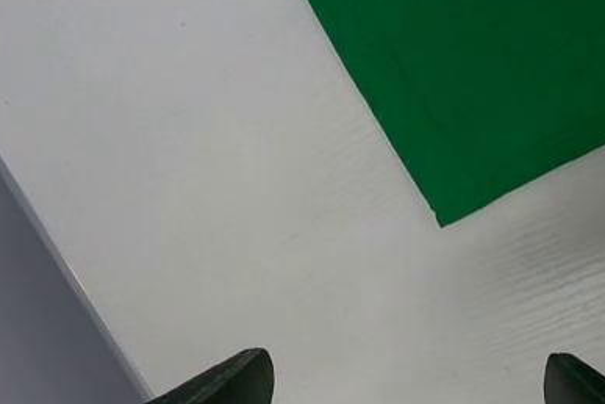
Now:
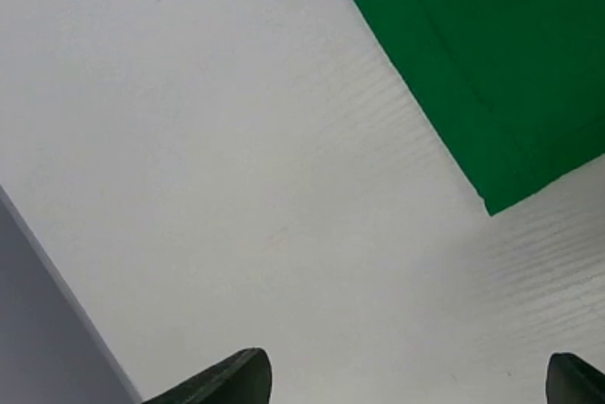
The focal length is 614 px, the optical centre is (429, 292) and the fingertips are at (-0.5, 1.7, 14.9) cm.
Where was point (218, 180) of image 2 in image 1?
[222, 192]
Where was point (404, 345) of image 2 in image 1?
[405, 345]
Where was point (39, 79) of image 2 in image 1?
[56, 94]
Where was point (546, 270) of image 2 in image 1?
[542, 271]
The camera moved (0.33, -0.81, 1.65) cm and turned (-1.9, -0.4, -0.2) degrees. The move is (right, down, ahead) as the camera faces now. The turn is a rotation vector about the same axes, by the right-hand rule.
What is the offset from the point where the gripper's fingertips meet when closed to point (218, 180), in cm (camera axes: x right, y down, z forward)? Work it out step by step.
Match in image 1: (222, 192)
Lens distortion: small
Corrected for the turn = (222, 192) rotated by (1.9, 0.4, 0.2) degrees = (226, 171)
Shift in y = 171 - 180 = -9 px, too small to triangulate
Estimated depth ≈ 26.3 cm
Right of the camera = (x - centre x) * depth / focal length = (218 - 429) * 26.3 / 614 = -9.0 cm
Down from the camera = (y - centre y) * depth / focal length = (180 - 292) * 26.3 / 614 = -4.8 cm
From the fingertips = (right, down, depth) - fingertips = (-9.0, -4.8, 26.3) - (-0.5, 1.7, 14.9) = (-8.5, -6.5, 11.4) cm
Between the fingers? no
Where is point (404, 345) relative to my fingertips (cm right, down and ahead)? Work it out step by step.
Match in image 1: (405, 345)
Lens distortion: small
Corrected for the turn = (405, 345) rotated by (1.9, 0.4, 0.2) degrees = (409, 324)
Shift in y = 324 - 345 = -21 px
Pixels from centre = 324 - 292 = 32 px
Depth = (focal length * move down - pixels from centre * move ahead) / shift = (614 * (-0.81) - 32 * 1.65) / (-21) = (-497.34 - 52.8) / (-21) = -550.14 / (-21) = 26.2 cm
Right of the camera = (x - centre x) * depth / focal length = (404 - 429) * 26.2 / 614 = -1.1 cm
Down from the camera = (y - centre y) * depth / focal length = (345 - 292) * 26.2 / 614 = 2.3 cm
From the fingertips = (right, down, depth) - fingertips = (-1.1, 2.3, 26.2) - (-0.5, 1.7, 14.9) = (-0.6, 0.6, 11.3) cm
Between the fingers? no
